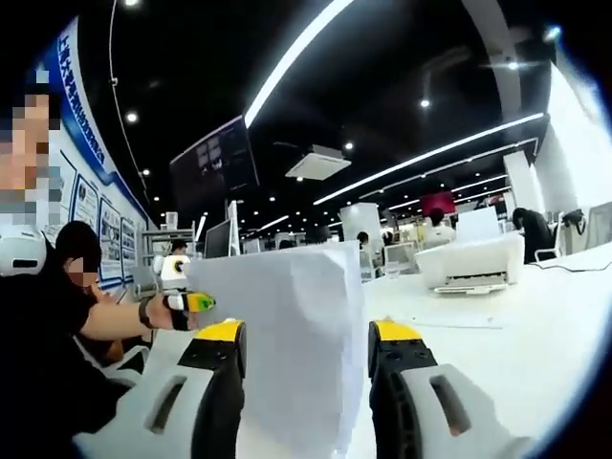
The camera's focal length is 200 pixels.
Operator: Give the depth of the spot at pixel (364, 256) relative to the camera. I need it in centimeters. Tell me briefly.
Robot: The camera sees the spot at pixel (364, 256) at a depth of 307.1cm.
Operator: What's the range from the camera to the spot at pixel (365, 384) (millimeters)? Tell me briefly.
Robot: The estimated depth of the spot at pixel (365, 384) from the camera is 214mm.
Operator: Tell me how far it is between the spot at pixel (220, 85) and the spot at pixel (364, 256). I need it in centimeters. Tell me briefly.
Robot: distance from the spot at pixel (220, 85) to the spot at pixel (364, 256) is roughly 313.7cm
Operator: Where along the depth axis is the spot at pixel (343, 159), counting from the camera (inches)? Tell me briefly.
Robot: The distance between the lens and the spot at pixel (343, 159) is 134.0in.
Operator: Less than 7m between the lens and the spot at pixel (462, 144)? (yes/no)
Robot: yes
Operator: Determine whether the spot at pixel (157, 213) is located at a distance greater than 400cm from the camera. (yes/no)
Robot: yes
